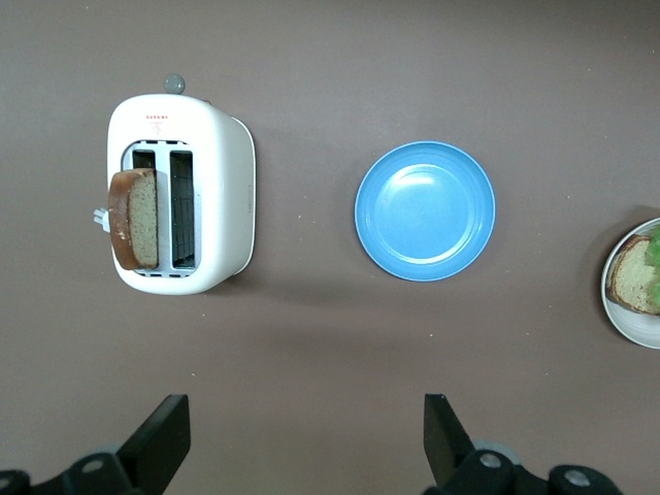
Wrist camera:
Is the bread at 131,200 within 10 cm of the gripper's fingertips, taking the shortest straight path? Yes or no?
Answer:
No
Is the toaster at 198,149 hovering to the left of the claw? Yes or no?
Answer:
Yes
